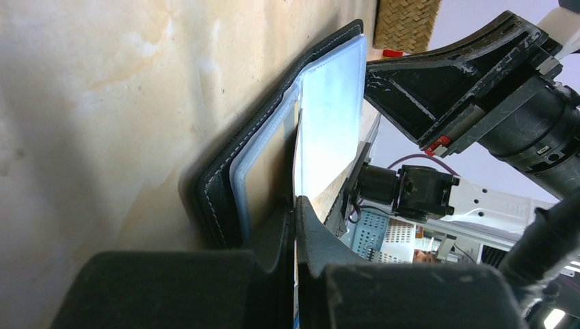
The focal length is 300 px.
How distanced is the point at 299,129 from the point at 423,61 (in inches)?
4.76

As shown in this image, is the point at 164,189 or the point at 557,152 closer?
the point at 164,189

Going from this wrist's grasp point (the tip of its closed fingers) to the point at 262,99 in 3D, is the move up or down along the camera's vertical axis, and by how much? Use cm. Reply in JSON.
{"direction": "up", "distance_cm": 4.5}

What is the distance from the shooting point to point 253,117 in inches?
4.41

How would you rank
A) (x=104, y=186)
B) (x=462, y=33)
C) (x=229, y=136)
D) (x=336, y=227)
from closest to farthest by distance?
(x=104, y=186) → (x=229, y=136) → (x=336, y=227) → (x=462, y=33)

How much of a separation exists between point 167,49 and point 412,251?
2.817ft

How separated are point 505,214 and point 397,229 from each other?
1.469 feet

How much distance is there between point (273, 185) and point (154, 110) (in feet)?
0.261

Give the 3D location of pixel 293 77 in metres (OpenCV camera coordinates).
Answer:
(-0.001, -0.040, 0.136)

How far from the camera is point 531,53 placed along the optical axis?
18.0cm

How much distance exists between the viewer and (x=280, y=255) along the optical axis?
78 millimetres

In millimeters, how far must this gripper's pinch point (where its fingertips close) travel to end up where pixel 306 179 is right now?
34

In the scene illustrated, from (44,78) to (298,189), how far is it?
12.7 cm

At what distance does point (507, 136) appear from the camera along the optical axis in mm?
208

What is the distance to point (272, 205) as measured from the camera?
147 millimetres

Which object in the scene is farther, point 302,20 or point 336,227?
point 336,227

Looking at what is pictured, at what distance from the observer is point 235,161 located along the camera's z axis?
0.333ft

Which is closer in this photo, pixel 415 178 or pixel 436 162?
pixel 415 178

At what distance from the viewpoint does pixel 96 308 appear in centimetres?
3.0

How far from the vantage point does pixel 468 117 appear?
205mm

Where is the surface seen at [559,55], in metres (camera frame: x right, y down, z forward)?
(0.162, -0.067, 0.179)

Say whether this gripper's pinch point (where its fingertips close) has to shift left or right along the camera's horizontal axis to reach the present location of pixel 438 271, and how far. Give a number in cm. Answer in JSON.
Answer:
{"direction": "right", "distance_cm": 1.6}

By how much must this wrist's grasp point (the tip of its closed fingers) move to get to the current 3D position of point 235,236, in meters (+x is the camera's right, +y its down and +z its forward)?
(-0.022, 0.008, -0.038)

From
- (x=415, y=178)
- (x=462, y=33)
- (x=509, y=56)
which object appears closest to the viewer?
(x=509, y=56)

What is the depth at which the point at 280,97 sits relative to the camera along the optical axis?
0.416 feet

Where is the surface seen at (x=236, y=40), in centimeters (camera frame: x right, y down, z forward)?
(-1.8, -3.9, 9.2)

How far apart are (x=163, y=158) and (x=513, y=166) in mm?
255
